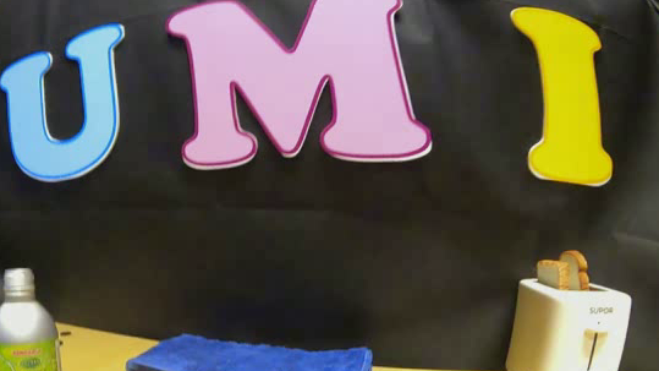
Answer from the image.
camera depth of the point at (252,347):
560 millimetres.
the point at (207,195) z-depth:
578 millimetres.
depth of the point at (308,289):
560 millimetres.
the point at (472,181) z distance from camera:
511 millimetres.
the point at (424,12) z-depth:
514 millimetres.
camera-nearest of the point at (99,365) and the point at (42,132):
The point at (99,365).
